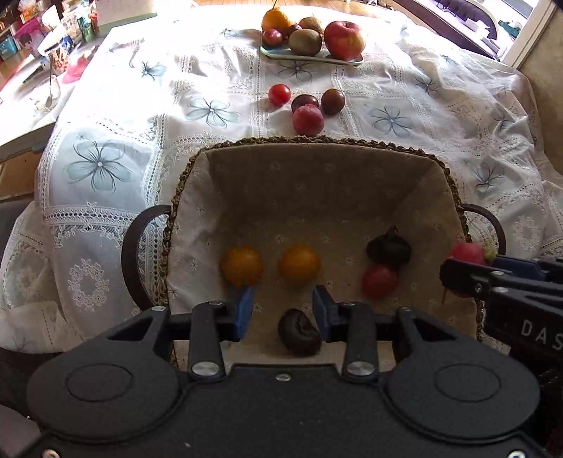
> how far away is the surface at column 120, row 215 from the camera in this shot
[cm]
Depth: 21 cm.
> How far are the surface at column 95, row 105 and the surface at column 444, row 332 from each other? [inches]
It's about 17 in.
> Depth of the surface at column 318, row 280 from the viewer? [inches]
Depth: 10 in.
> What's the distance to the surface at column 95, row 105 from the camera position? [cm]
It's about 26 cm away.
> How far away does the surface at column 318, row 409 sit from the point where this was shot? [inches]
Maybe 2 in.
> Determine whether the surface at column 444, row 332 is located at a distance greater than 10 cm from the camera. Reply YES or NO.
NO
